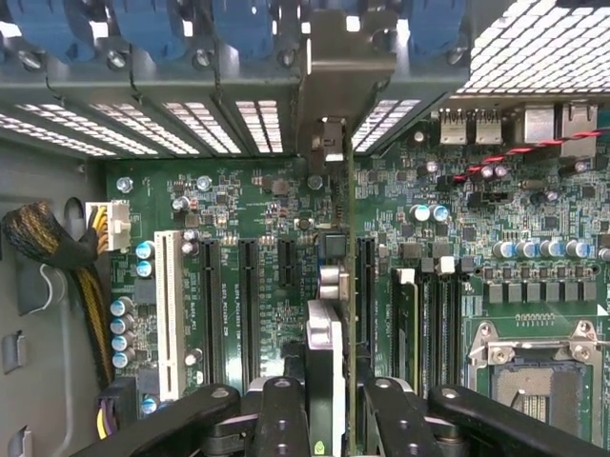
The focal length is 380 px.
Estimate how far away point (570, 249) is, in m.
0.199
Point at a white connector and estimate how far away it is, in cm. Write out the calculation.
Pixel: (117, 209)
Edges: (107, 202), (109, 251)
Size in the image = √((109 − 107)² + (251 − 202)²) = 49 px
Real size ≈ 2.3 cm
Distance from the camera = focal length × real size / size in the image = 380 × 2.3 / 49 = 17.8 cm
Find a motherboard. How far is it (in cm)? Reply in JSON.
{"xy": [481, 271], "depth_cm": 20.3}
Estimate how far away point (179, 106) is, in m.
0.108
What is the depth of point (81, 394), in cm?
18.2
